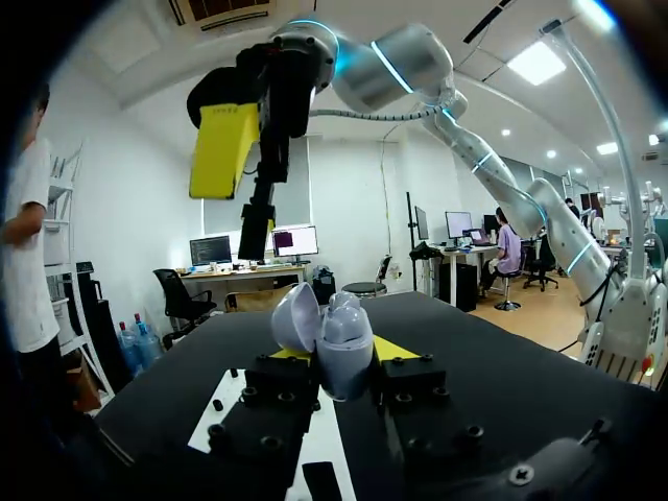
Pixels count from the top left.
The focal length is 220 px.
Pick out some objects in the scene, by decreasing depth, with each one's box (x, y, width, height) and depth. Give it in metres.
1. computer monitor: [483, 215, 17, 20]; 2.773 m
2. computer monitor: [272, 226, 46, 32]; 2.621 m
3. computer monitor: [446, 212, 27, 27]; 2.570 m
4. laptop: [466, 229, 28, 17]; 2.487 m
5. computer monitor: [190, 236, 42, 30]; 2.447 m
6. computer monitor: [415, 207, 14, 33]; 2.317 m
7. black computer tower: [438, 263, 40, 49]; 2.192 m
8. black office chair: [495, 269, 27, 42]; 1.919 m
9. black office chair: [153, 269, 64, 58]; 1.674 m
10. black office chair: [342, 256, 49, 43]; 1.672 m
11. round black stool: [342, 282, 45, 17]; 1.672 m

